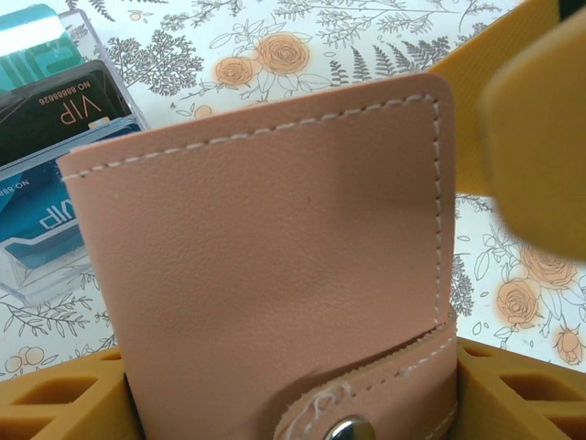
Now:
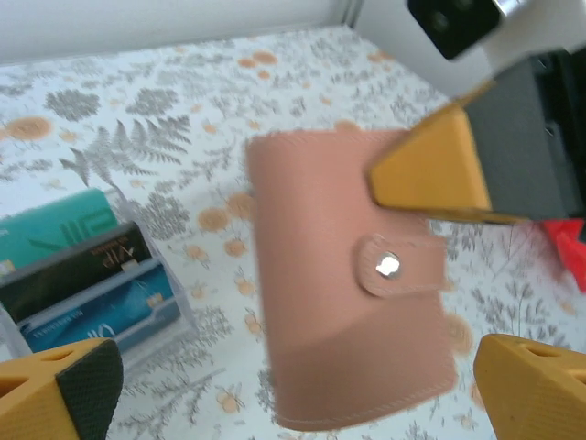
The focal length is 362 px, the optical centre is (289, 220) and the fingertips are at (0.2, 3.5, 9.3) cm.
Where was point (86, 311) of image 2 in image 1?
[35, 180]
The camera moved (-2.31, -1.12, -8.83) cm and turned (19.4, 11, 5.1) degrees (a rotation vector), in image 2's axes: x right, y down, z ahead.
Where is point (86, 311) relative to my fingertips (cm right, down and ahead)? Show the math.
Match in image 1: (35, 180)
Lens distortion: small
Without the rotation = (35, 180) rotated by (-19.4, -11, -5.1) degrees = (-96, 340)
Parallax in x = -96 - 86 = -182 px
Pixels from centre = -96 - 289 = -385 px
Depth = (focal length * move right - pixels from centre * move ahead) / parallax = (362 * (-2.31) - (-385) * (-8.83)) / (-182) = (-836.22 - 3399.55) / (-182) = -4235.77 / (-182) = 23.3 cm
Right of the camera = (x - centre x) * depth / focal length = (86 - 289) * 23.3 / 362 = -13.1 cm
Down from the camera = (y - centre y) * depth / focal length = (311 - 220) * 23.3 / 362 = 5.9 cm
Offset = (right, down, depth) - fingertips = (-13.1, 5.9, 23.3) - (0.2, 3.5, 9.3) = (-13.3, 2.4, 14.0) cm
Would closing now pinch that exact spot? no
